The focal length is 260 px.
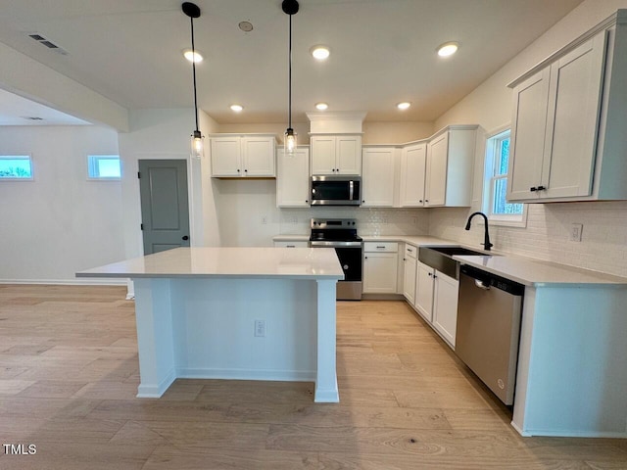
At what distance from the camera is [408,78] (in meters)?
2.76

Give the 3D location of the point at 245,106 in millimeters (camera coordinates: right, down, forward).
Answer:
(-936, -1772, 3508)

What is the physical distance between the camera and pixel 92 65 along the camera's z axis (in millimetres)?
2553

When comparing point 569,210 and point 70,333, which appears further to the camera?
point 70,333

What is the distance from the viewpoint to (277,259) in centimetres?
198

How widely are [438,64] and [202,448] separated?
3.53 m

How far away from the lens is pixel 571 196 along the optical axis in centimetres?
150

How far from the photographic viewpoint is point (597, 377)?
4.76 ft

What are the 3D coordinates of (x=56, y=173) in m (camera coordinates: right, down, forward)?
(-4.33, -1.03, 4.30)

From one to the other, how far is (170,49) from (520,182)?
311 cm

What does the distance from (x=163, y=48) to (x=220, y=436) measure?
305 centimetres

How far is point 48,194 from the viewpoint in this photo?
14.2 feet

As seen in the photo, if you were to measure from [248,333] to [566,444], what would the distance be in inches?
81.5

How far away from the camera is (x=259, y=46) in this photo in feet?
7.30

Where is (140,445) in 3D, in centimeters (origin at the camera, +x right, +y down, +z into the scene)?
(-97, 117, 143)

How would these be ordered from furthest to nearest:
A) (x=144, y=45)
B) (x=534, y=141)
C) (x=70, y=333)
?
(x=70, y=333) > (x=144, y=45) > (x=534, y=141)

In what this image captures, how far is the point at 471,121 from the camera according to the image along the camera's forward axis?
303 cm

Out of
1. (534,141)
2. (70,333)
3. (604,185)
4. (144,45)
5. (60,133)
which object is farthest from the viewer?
(60,133)

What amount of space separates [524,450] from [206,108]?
452 cm

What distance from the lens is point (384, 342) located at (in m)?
2.57

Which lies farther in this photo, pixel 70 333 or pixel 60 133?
pixel 60 133

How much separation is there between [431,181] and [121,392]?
3.81 meters

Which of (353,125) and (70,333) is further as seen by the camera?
(353,125)
